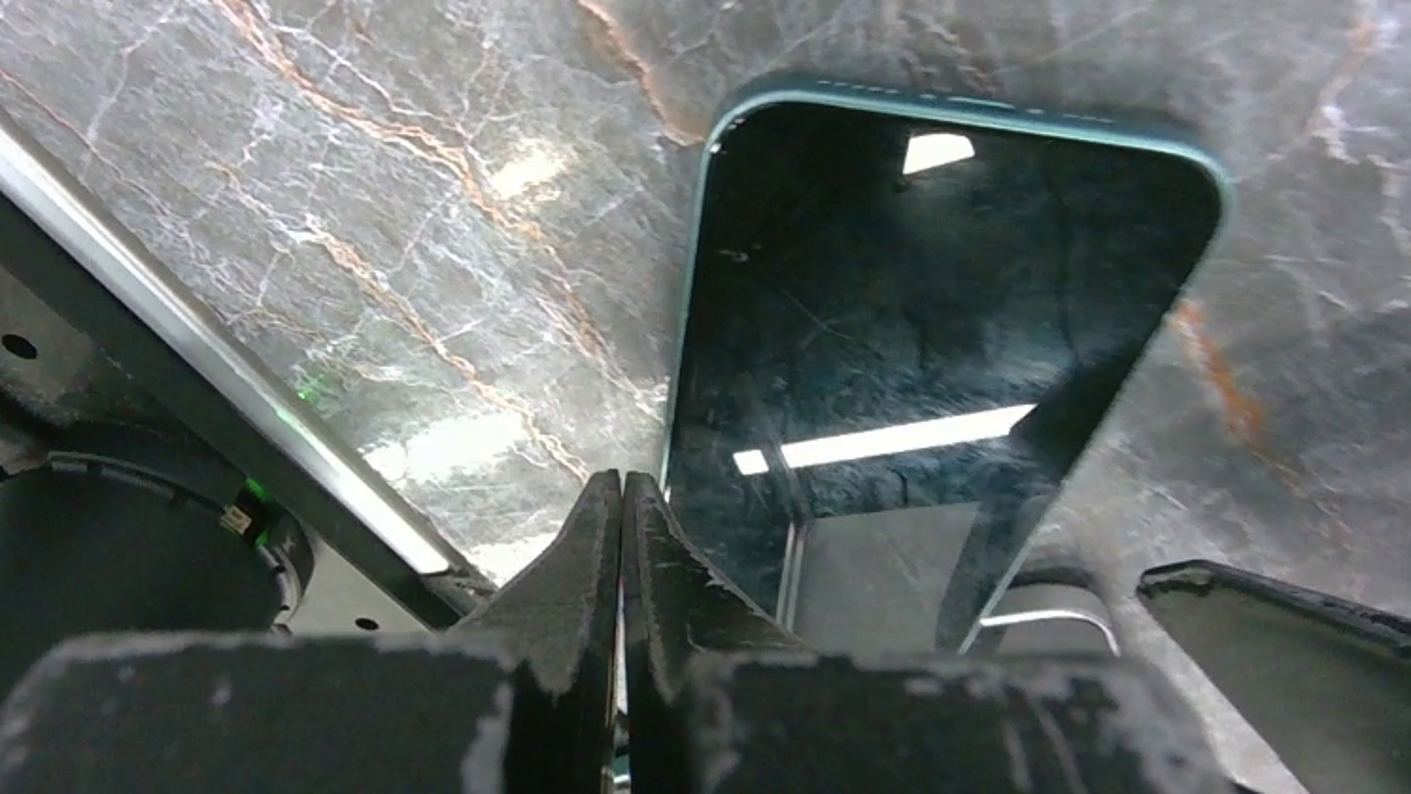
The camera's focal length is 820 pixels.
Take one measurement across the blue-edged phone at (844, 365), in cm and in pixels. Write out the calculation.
Physical size ≈ 7.1 cm
Edges: (682, 344), (1111, 400)
Size in pixels = √((1111 − 682)² + (400 − 344)²) = 433 px
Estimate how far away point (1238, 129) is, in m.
0.11
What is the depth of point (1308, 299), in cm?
12.9
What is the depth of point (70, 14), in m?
0.12
